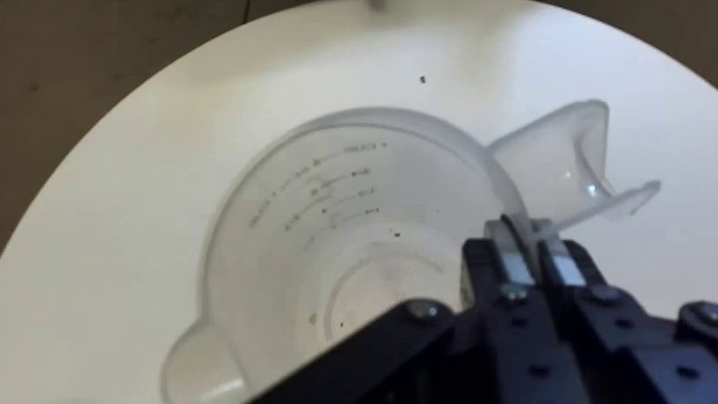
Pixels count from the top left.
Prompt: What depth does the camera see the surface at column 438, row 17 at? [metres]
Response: 0.671 m

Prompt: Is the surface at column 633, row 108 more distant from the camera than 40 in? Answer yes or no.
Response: No

